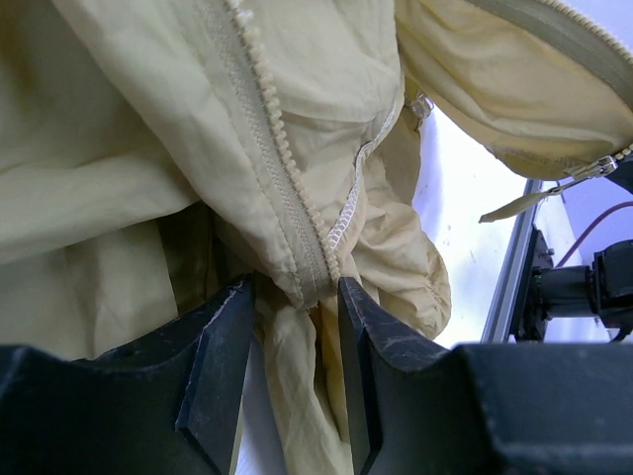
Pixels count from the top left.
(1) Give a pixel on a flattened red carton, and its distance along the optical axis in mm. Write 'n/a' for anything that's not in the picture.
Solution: n/a
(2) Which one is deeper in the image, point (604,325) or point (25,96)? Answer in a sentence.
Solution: Point (604,325) is the farther one.
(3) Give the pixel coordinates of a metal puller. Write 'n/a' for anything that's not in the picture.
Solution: (607,165)
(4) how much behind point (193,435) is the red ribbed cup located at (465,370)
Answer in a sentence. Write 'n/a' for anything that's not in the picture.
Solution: n/a
